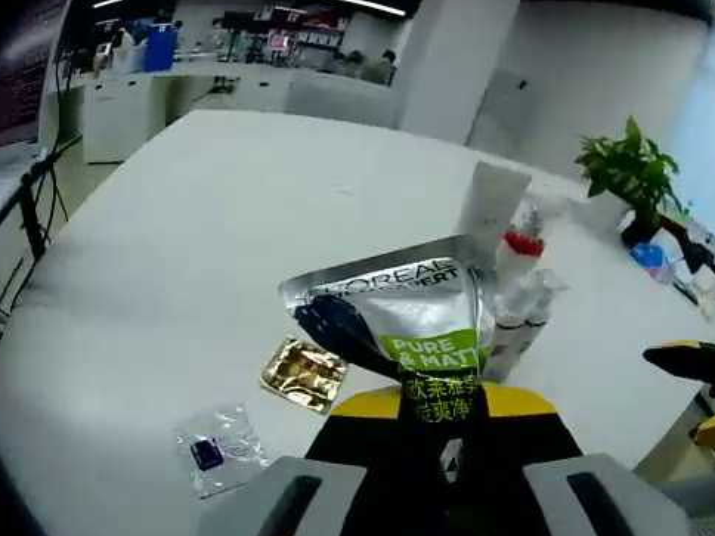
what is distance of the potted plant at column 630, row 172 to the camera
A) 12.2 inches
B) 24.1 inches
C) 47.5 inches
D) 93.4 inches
B
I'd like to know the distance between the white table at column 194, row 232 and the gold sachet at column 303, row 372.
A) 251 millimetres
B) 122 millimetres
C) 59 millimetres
A
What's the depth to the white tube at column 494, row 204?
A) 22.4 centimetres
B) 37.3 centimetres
A
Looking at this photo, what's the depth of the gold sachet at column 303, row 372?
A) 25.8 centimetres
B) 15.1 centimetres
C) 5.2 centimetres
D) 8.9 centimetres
A
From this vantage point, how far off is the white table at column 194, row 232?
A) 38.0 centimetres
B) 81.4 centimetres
A
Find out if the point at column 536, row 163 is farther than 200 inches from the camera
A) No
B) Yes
A
